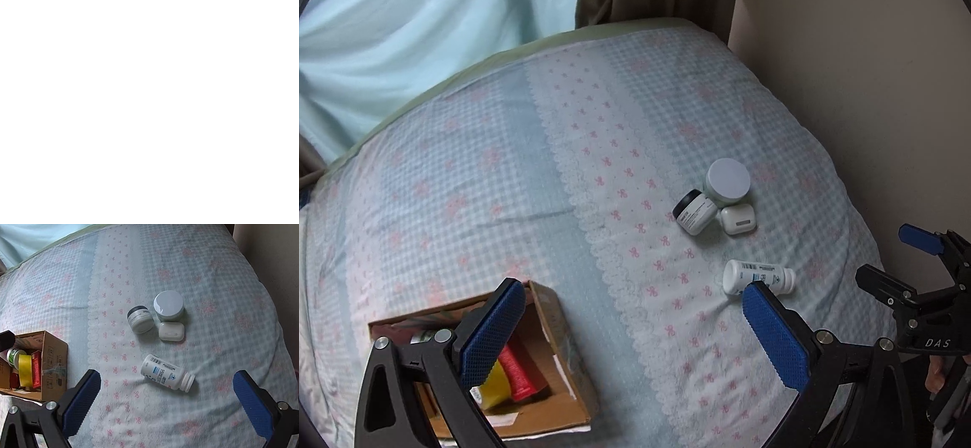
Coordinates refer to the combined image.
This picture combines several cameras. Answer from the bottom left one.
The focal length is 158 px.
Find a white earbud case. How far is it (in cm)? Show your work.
Position in the image: (171, 331)
Edge pixels: (158, 331), (184, 332)
Apparent size = sqrt((184 - 158)^2 + (332 - 331)^2) = 26 px
Actual size ≈ 6.0 cm
Depth = focal length * actual size / apparent size = 158 * 6.0 / 26 = 36.5 cm
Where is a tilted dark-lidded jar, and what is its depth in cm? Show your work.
Position in the image: (140, 320)
Edge pixels: (134, 307), (146, 331)
Apparent size = sqrt((146 - 134)^2 + (331 - 307)^2) = 27 px
Actual size ≈ 6.3 cm
Depth = focal length * actual size / apparent size = 158 * 6.3 / 27 = 36.9 cm
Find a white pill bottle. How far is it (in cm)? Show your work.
Position in the image: (166, 372)
Edge pixels: (142, 363), (191, 385)
Apparent size = sqrt((191 - 142)^2 + (385 - 363)^2) = 54 px
Actual size ≈ 10.6 cm
Depth = focal length * actual size / apparent size = 158 * 10.6 / 54 = 31.0 cm
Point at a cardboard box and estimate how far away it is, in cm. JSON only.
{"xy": [54, 356], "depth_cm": 31.2}
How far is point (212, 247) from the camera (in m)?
0.469
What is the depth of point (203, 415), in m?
0.278
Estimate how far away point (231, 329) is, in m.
0.354
